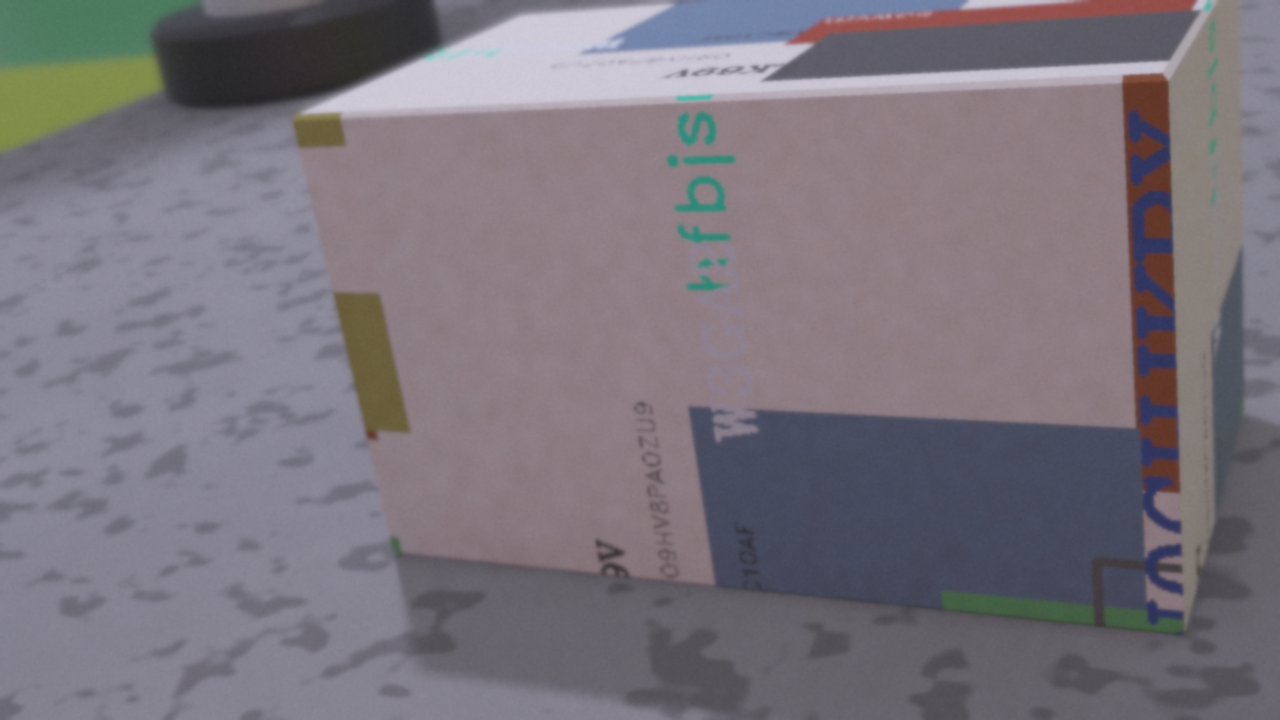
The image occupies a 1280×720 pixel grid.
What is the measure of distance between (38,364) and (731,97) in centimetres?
24.6

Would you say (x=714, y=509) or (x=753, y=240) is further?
(x=714, y=509)

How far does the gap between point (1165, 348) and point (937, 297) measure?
0.029m

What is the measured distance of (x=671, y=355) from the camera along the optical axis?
8.91 inches

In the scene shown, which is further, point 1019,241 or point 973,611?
point 973,611

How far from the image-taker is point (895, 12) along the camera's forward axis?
0.793ft

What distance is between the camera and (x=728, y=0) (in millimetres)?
275

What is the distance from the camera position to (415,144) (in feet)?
0.757

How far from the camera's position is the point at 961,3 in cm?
24.1

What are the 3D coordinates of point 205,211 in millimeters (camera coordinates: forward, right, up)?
(511, -140, 48)

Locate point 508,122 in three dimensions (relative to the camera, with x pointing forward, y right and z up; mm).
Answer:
(222, -18, 33)

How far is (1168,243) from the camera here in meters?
0.189

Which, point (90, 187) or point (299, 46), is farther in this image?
point (299, 46)

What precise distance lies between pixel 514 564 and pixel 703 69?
0.085 meters

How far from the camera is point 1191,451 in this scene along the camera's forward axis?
20.9cm

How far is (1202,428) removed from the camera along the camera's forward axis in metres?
0.219

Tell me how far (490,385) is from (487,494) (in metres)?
0.020
